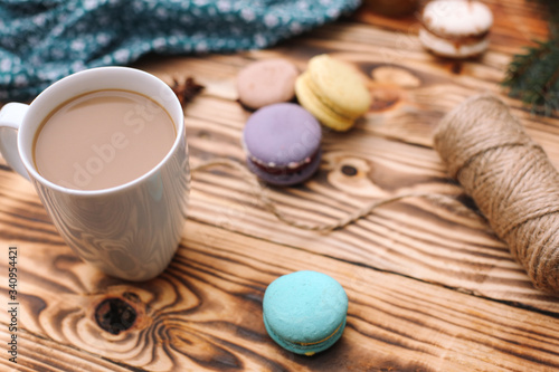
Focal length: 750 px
Please tell me the depth of the yellow macaron at x=332, y=92 as seen from the camera. Answer in cm. No need to be exact. Say it as you would aloud.
Forty-five centimetres.

Report the longest visible dimension of the beige macaron at x=266, y=83. Answer in cm. No need to be exact. Say it as you would aloud.
Four centimetres.

width of the yellow macaron at x=332, y=92? Answer in cm. No need to be exact. Say it as you would aloud.
Four centimetres.

Compare the depth of the purple macaron at x=282, y=144 and the turquoise macaron at x=305, y=312. Which is farther?
The purple macaron.

How wide must the gripper open to fit around the turquoise macaron at x=305, y=312? Answer in cm. No need to be exact. Say it as you would aloud.
Four centimetres.

how wide would u say the purple macaron at x=282, y=144 is
Answer in cm. No need to be exact. Say it as you would aloud.
Five centimetres.

Give the depth of the beige macaron at x=266, y=83 relative to the camera. Answer in cm. No need to be exact. Say it as you would aloud.
Forty-seven centimetres.

